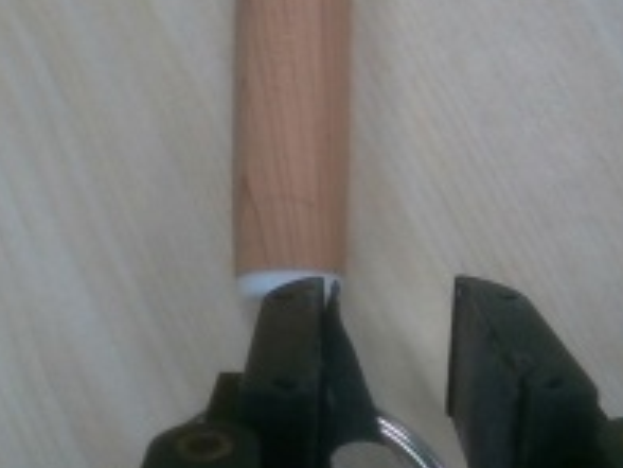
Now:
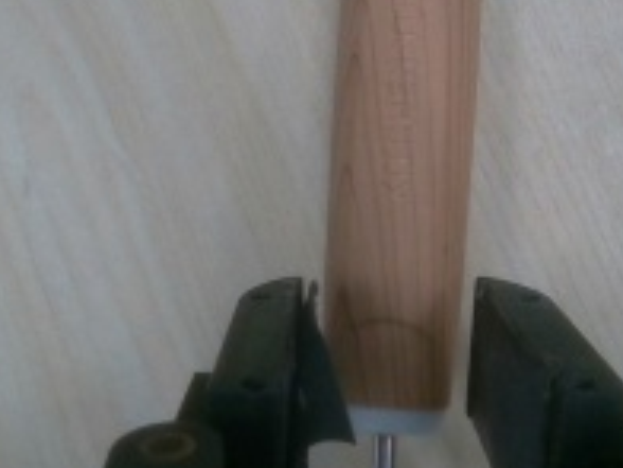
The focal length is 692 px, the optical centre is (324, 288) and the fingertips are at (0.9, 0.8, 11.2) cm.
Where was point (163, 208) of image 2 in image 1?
[101, 152]
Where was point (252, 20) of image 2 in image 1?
out of view
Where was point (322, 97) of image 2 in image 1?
[231, 46]
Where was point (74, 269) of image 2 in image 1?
[24, 209]
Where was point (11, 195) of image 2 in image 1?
out of view
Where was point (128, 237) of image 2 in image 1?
[73, 180]
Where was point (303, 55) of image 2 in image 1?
[214, 15]
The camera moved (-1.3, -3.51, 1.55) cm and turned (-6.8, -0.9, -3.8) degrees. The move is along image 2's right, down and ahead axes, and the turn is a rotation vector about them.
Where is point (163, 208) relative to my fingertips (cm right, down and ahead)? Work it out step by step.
Same point in image 1: (101, 152)
Lens distortion: small
Without the rotation = (101, 152) rotated by (6.8, 0.9, 3.8) degrees = (118, 50)
Parallax in y = 50 - 208 = -158 px
Pixels from centre = 50 - 288 = -238 px
Depth = (focal length · move down - pixels from centre · move ahead) / parallax = (692 · (-3.51) - (-238) · 1.55) / (-158) = (-2428.92 - (-368.9)) / (-158) = -2060.02 / (-158) = 13.0 cm
Right of the camera = (x - centre x) · depth / focal length = (163 - 324) · 13.0 / 692 = -3.0 cm
Down from the camera = (y - centre y) · depth / focal length = (208 - 288) · 13.0 / 692 = -1.5 cm
Offset = (right, down, depth) - fingertips = (-3.0, -1.5, 13.0) - (0.9, 0.8, 11.2) = (-3.9, -2.3, 1.8) cm
Between the fingers? no
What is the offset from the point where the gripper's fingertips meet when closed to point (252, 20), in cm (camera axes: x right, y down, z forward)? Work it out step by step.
Same point in image 1: out of view, so can't triangulate
Depth by eye ≈ 12.4 cm
Right of the camera = (x - centre x) · depth / focal length = (252 - 324) · 12.4 / 692 = -1.3 cm
Down from the camera = (y - centre y) · depth / focal length = (20 - 288) · 12.4 / 692 = -4.8 cm
Offset = (right, down, depth) - fingertips = (-1.3, -4.8, 12.4) - (0.9, 0.8, 11.2) = (-2.2, -5.6, 1.2) cm
Between the fingers? no
